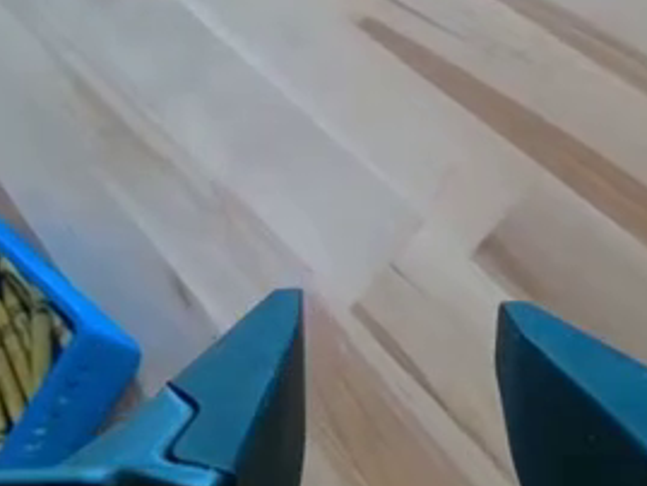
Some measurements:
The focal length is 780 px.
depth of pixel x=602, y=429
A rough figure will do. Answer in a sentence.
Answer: The distance from the camera to pixel x=602, y=429 is 0.07 meters.
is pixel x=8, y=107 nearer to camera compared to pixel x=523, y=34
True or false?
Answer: False
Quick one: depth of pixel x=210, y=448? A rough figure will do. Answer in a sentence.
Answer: In camera coordinates, pixel x=210, y=448 has a depth of 0.07 meters.
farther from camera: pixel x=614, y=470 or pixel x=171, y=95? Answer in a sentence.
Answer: For pixel x=614, y=470 versus pixel x=171, y=95, the deeper object is pixel x=171, y=95.
